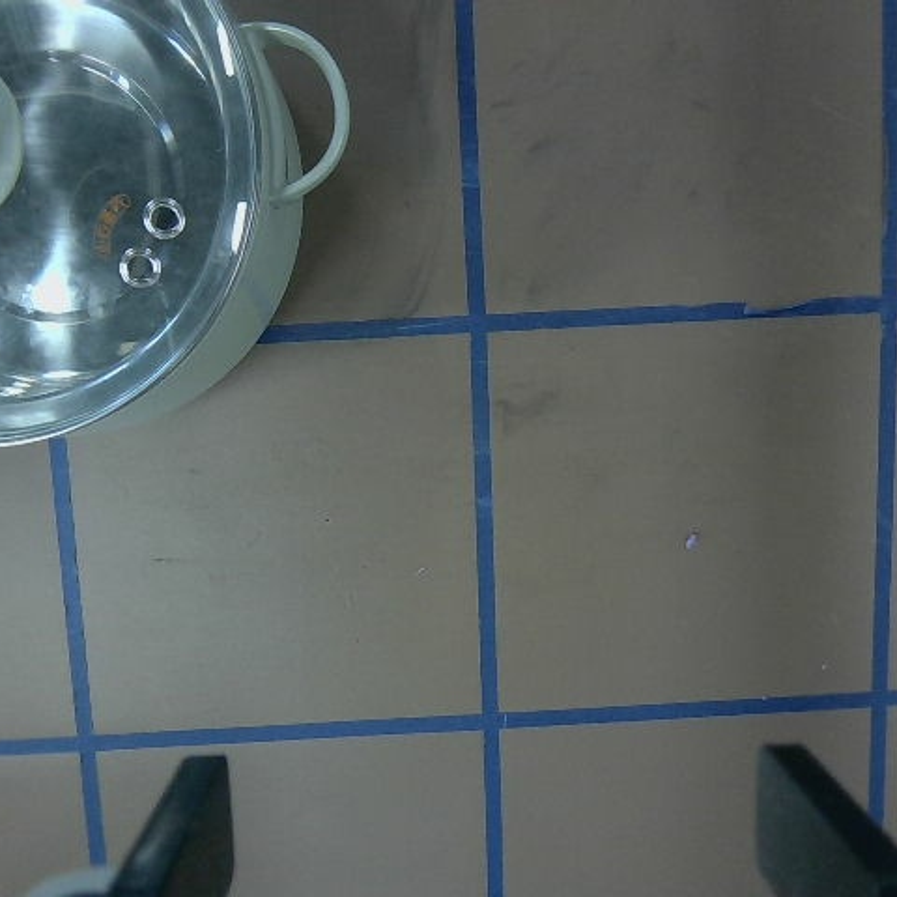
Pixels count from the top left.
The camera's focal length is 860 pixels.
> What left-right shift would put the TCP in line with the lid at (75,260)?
17.7 cm to the left.
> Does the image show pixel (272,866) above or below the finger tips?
Below.
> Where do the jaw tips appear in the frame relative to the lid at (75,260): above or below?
Below.
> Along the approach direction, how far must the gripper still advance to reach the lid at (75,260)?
About 26.1 cm.
